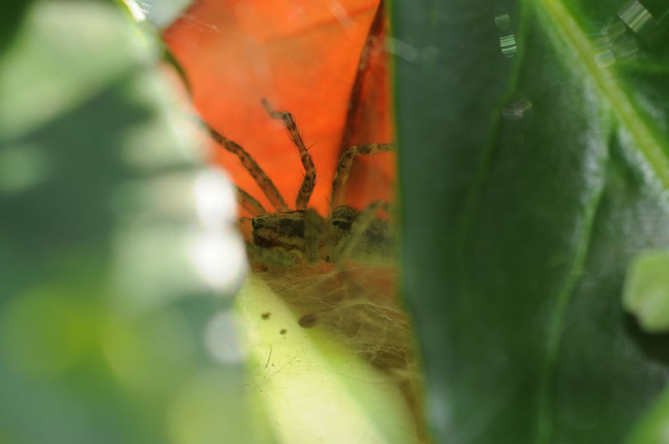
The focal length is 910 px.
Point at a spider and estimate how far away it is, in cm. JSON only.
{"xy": [304, 221], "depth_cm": 8.1}
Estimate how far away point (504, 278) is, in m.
0.055
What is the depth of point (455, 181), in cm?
5.4
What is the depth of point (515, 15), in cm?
5.7
